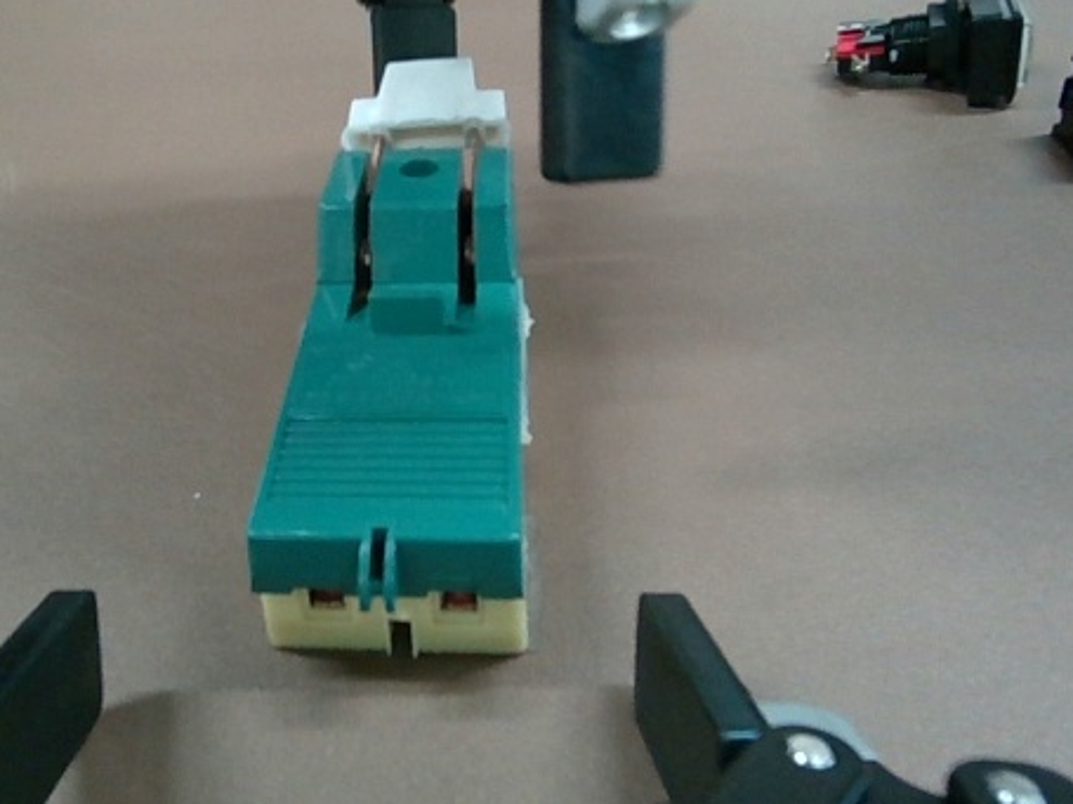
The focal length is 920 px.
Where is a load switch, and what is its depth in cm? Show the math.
Location: (397, 409)
Endpoints: (297, 353), (525, 355)
Span in pixels = √((525 − 297)² + (355 − 353)²) = 228 px
Actual span ≈ 4.3 cm
Distance from the camera = focal length × actual span ÷ span in pixels = 920 × 4.3 ÷ 228 = 17.4 cm
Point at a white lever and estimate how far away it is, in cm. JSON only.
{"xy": [423, 107], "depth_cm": 21.4}
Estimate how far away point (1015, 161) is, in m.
0.29
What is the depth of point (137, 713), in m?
0.15
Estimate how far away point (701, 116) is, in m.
0.33
